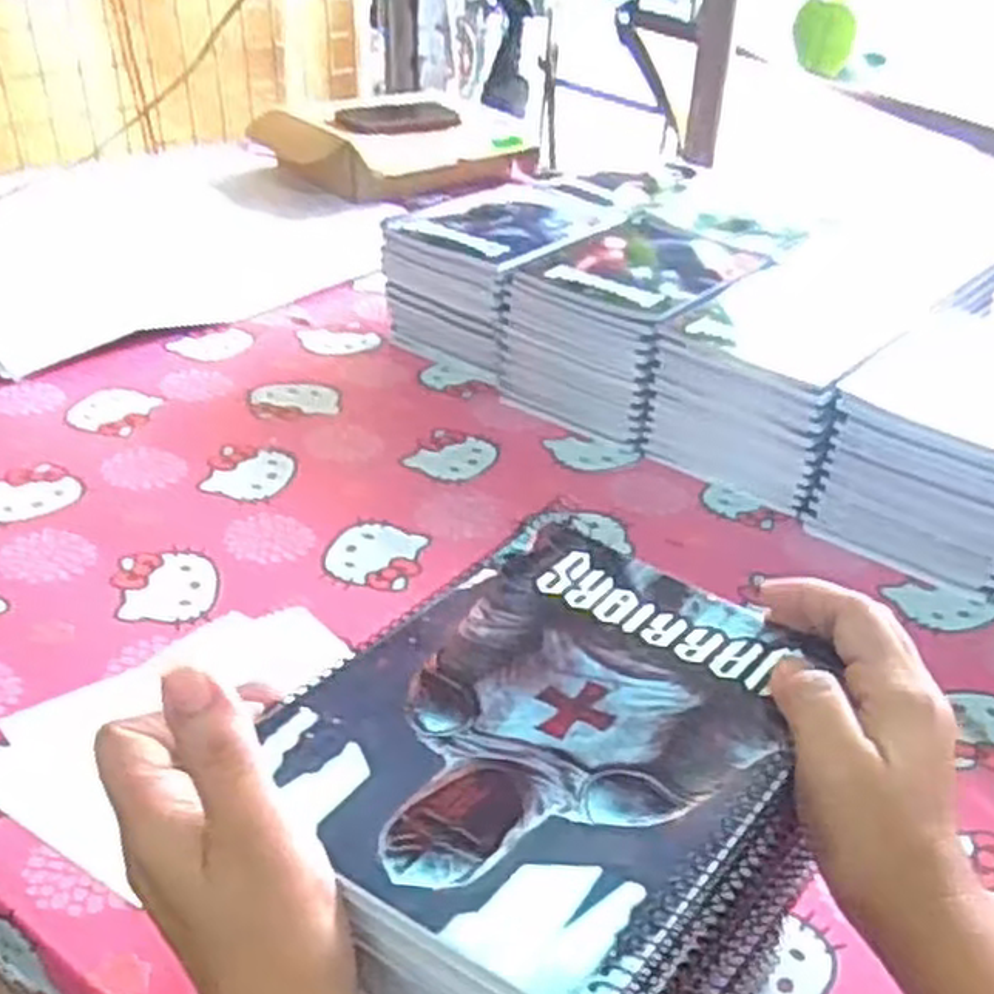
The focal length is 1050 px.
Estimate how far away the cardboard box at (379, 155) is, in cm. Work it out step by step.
Endpoints: (250, 140), (535, 142)
Real size ≈ 38.7 cm
Size in pixels = √((535 − 250)² + (142 − 140)²) = 285 px
Depth = focal length × real size / size in pixels = 1050 × 38.7 / 285 = 142.6 cm
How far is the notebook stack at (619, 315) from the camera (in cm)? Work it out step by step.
Endpoints: (670, 223), (538, 414)
Real size ≈ 21.7 cm
Size in pixels = √((670 − 538)² + (414 − 223)²) = 232 px
Depth = focal length × real size / size in pixels = 1050 × 21.7 / 232 = 98.2 cm
